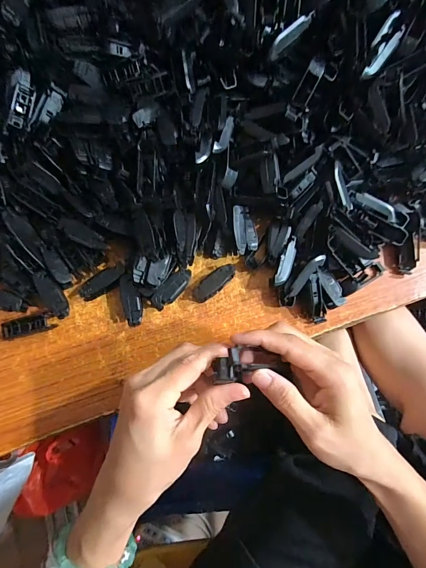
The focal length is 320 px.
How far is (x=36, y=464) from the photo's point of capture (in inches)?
26.55

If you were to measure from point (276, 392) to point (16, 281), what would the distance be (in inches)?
10.26

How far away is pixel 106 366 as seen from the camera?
11.99 inches

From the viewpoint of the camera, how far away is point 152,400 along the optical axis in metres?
0.201

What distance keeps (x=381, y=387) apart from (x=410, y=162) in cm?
26.9

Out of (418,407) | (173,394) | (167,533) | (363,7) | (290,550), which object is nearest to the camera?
(173,394)

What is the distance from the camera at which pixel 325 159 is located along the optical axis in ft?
1.037

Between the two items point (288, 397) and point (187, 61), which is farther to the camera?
point (187, 61)

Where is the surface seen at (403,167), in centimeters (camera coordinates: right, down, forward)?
(20.0, -12.2, 33.7)

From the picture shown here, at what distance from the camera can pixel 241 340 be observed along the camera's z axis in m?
0.225

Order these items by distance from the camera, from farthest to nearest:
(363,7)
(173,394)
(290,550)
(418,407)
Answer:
1. (418,407)
2. (290,550)
3. (363,7)
4. (173,394)

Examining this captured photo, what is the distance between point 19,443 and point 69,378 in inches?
2.60

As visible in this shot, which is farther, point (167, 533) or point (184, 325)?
point (167, 533)

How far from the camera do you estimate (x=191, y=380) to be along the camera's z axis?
216 millimetres

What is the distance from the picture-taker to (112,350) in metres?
0.310

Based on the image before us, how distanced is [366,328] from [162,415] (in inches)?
12.53

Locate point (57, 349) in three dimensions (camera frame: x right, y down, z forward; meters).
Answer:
(-0.148, 0.062, 0.306)

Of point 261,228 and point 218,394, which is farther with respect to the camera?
point 261,228

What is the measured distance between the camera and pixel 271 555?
31.6 cm

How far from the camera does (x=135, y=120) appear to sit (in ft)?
0.982

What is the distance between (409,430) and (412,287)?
0.535 feet

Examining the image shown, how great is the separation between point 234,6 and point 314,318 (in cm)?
28.6

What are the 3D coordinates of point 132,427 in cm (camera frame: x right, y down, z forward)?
(-5.0, 8.9, 20.0)
